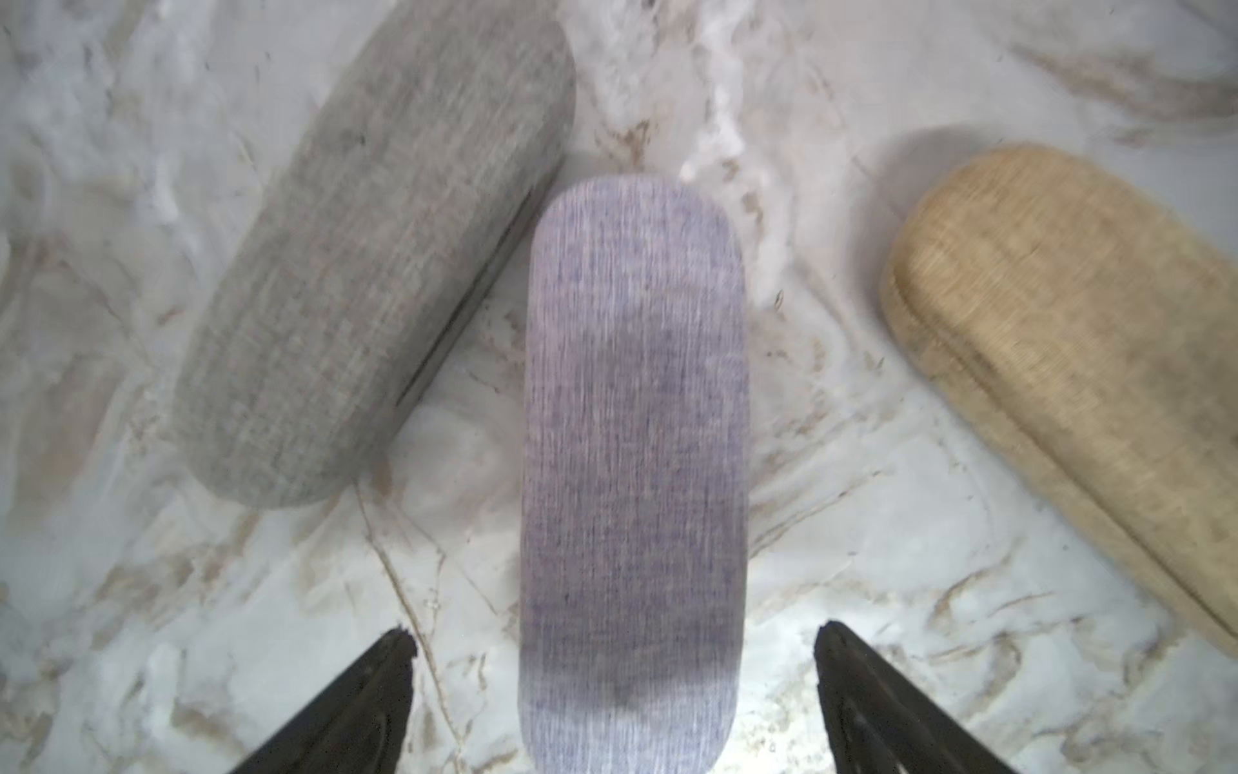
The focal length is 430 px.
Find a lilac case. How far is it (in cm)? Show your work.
Pixel: (633, 436)
Opposite edges: (525, 473), (745, 476)
Span in the image = √((745 - 525)² + (476 - 473)²) = 220 px
Real span ≈ 5.6 cm
Depth = focal length · real span / span in the image = 430 · 5.6 / 220 = 10.9 cm
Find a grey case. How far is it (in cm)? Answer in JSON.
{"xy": [375, 269], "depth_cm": 11.4}
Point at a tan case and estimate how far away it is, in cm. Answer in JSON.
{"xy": [1059, 349], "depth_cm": 10.6}
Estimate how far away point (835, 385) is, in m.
0.140
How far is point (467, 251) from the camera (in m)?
0.118
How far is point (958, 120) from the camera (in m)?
0.142
